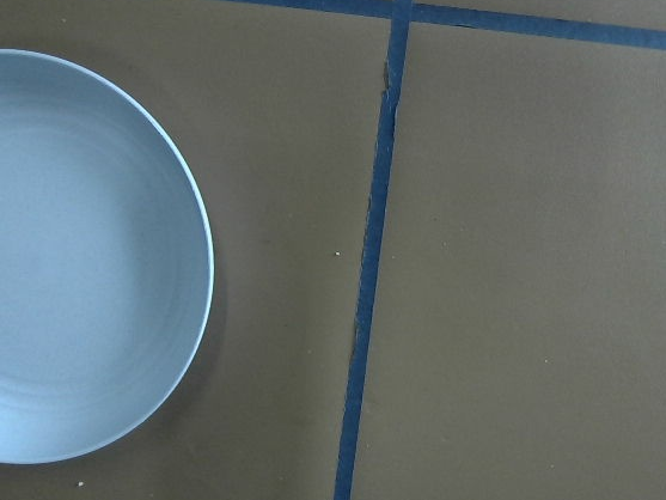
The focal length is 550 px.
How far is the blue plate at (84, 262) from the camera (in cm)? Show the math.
Actual size ≈ 20.0 cm
Edge pixels: (107, 80), (107, 444)
Apparent size = 444 - 80 = 364 px
Distance from the camera = focal length × actual size / apparent size = 550 × 20.0 / 364 = 30.2 cm
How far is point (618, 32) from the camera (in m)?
0.31
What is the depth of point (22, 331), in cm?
32.5
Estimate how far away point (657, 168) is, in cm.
31.3
